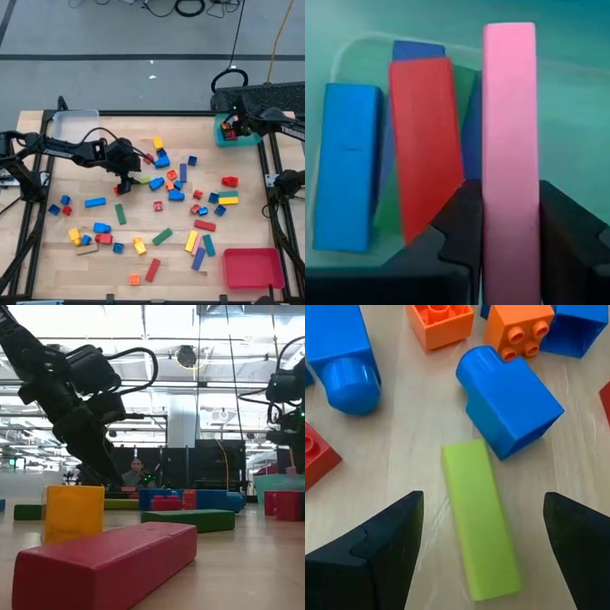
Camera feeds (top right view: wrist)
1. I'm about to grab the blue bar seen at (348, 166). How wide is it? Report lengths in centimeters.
I'd say 2.7cm.
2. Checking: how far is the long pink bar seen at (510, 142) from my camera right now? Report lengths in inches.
Roughly 3.5in from the viewpoint.
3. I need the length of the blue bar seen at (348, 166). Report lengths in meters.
close to 0.075m
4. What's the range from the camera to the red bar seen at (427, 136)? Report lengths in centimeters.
I'd say 14.0cm.
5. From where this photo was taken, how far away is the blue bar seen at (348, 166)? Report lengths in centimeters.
The camera is 16.0cm from the blue bar seen at (348, 166).
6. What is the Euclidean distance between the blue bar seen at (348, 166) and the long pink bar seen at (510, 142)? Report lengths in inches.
Just about 3.8in.
